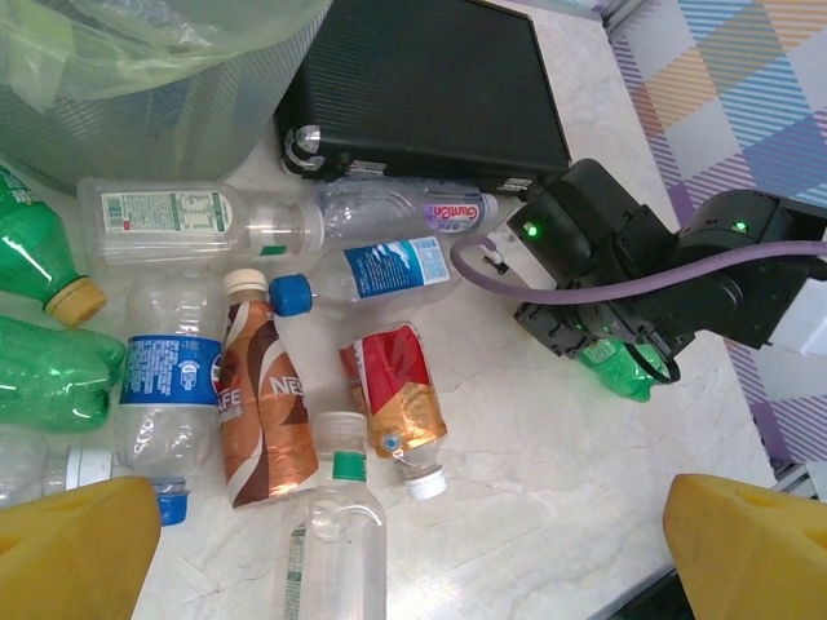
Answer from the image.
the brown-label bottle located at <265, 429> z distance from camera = 318mm
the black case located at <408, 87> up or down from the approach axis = up
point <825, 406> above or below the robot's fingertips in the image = above
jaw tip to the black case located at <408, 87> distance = 428mm
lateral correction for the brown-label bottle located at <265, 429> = left
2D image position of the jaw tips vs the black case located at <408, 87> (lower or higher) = lower
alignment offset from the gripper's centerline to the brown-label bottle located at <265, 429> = left 89mm, then down 134mm
